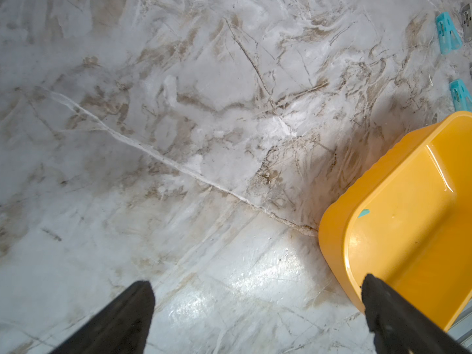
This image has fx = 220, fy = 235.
**Determine whether the yellow storage box at pixel (419,225) is within 47 cm of the end-effector fingertips. Reply YES or NO.**
YES

